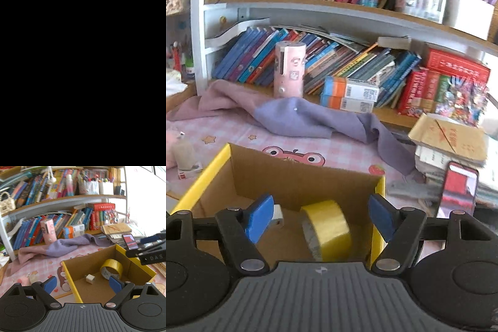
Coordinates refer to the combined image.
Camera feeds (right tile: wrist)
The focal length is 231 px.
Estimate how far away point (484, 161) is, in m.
0.379
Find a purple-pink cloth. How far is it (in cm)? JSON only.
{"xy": [296, 116], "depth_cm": 55.9}
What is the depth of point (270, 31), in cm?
62.6
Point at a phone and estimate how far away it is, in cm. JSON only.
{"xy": [460, 188], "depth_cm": 37.4}
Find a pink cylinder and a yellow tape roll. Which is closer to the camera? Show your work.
Pink cylinder: at (289, 70), depth ≈ 58.3 cm
Yellow tape roll: at (327, 228), depth ≈ 27.9 cm
Comparison: 27.9 < 58.3
Answer: yellow tape roll
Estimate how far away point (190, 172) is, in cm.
41.9
